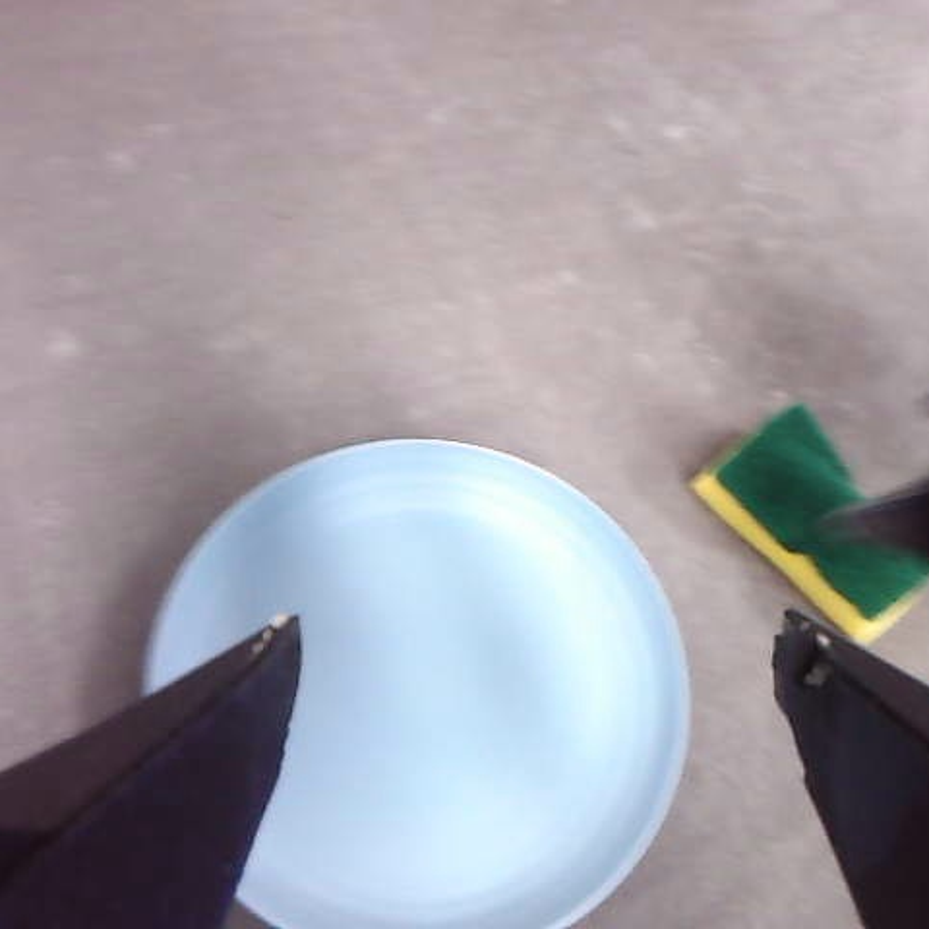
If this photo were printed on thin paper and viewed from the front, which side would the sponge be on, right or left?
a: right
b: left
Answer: a
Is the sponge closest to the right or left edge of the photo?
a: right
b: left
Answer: a
